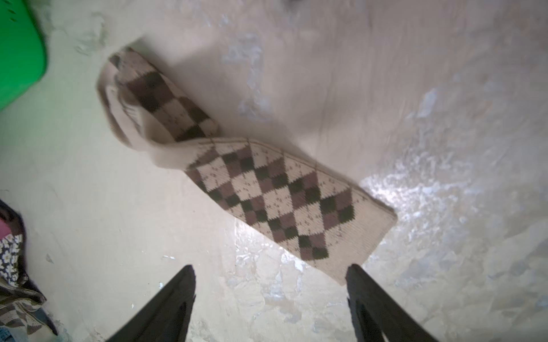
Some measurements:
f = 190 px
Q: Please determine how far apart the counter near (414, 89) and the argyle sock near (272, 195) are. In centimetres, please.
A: ~11.9 cm
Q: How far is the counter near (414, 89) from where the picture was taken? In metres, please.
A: Close to 0.121 m.
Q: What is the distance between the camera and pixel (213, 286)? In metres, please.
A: I'd estimate 0.217 m.
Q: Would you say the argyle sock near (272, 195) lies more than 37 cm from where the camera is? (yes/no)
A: no
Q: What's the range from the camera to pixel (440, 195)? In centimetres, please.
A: The depth is 13.1 cm.
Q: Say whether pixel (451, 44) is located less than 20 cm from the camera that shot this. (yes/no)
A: yes
